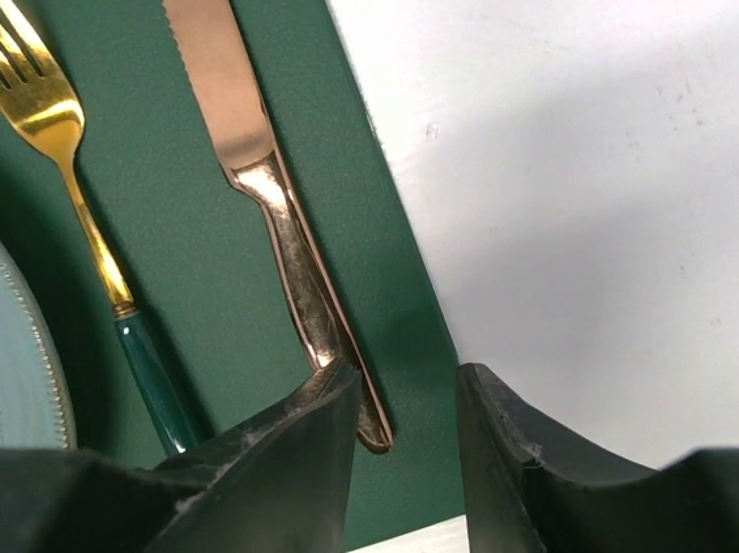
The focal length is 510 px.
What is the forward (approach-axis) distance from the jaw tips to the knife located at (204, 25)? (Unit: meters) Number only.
0.078
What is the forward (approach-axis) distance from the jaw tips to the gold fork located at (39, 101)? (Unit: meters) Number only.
0.065
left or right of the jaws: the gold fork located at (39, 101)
left
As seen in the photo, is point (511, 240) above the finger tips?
yes
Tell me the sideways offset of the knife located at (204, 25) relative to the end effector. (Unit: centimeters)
left: 6.0
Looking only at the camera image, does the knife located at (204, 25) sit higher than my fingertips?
yes
